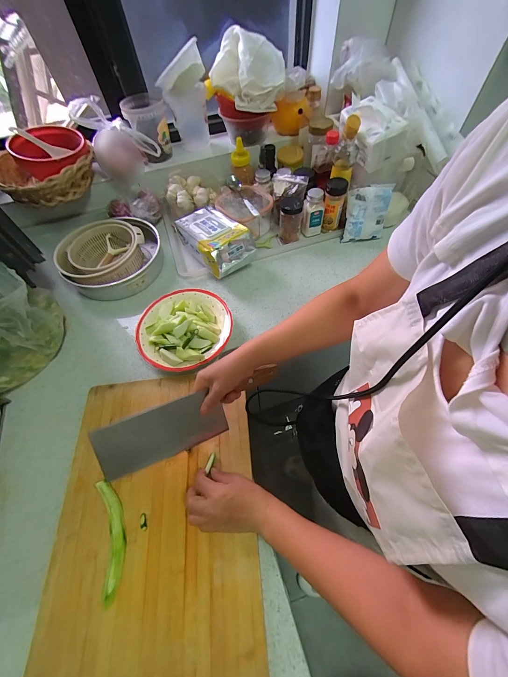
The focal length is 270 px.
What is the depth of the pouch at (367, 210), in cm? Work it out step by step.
Edge pixels: (366, 186), (366, 241)
Real span ≈ 14.3 cm
Apparent span = 241 − 186 = 55 px
Depth = focal length × real span / apparent span = 270 × 14.3 / 55 = 70.2 cm
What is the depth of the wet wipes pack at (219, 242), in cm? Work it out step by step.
Edge pixels: (199, 209), (234, 272)
Real span ≈ 19.0 cm
Apparent span = √((234 − 199)² + (272 − 209)²) = 72 px
Depth = focal length × real span / apparent span = 270 × 19.0 / 72 = 71.2 cm
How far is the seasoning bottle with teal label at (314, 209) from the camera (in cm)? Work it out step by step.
Edge pixels: (315, 187), (311, 237)
Real span ≈ 13.5 cm
Apparent span = √((315 − 311)² + (237 − 187)²) = 50 px
Depth = focal length × real span / apparent span = 270 × 13.5 / 50 = 72.9 cm
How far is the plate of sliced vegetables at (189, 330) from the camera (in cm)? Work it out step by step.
Edge pixels: (135, 329), (232, 329)
Real span ≈ 21.4 cm
Apparent span = 232 − 135 = 97 px
Depth = focal length × real span / apparent span = 270 × 21.4 / 97 = 59.6 cm
